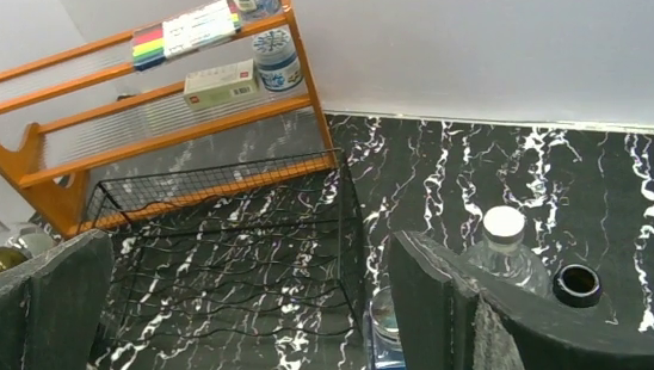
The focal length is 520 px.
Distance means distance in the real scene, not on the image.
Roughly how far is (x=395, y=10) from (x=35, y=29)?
2.240ft

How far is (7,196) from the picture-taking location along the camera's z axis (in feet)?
3.06

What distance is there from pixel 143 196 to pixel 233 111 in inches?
10.42

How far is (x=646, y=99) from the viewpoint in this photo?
77.5 centimetres

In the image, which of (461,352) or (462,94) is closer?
(461,352)

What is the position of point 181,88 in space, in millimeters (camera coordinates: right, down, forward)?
(-240, -158, 832)

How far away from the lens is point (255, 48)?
73.1 cm

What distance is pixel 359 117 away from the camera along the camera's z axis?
3.051 feet

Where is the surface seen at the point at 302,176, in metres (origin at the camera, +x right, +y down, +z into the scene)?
(-0.043, -0.015, 0.865)

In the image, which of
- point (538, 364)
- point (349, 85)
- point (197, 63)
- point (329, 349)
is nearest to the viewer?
point (538, 364)

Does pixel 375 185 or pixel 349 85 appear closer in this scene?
pixel 375 185

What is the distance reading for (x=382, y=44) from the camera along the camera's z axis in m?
0.84

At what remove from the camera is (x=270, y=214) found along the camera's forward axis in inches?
32.59

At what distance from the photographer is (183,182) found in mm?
916

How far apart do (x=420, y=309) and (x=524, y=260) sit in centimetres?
40.2

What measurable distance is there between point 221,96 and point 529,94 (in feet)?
1.55

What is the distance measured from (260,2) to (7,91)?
40.6 cm

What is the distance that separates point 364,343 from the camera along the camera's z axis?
0.66 m

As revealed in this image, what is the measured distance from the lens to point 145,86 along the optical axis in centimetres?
90.8

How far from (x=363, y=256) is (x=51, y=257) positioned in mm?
646

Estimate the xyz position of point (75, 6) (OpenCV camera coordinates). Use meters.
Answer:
(-0.506, -0.360, 0.991)

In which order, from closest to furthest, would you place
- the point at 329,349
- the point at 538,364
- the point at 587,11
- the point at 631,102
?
the point at 538,364
the point at 329,349
the point at 587,11
the point at 631,102
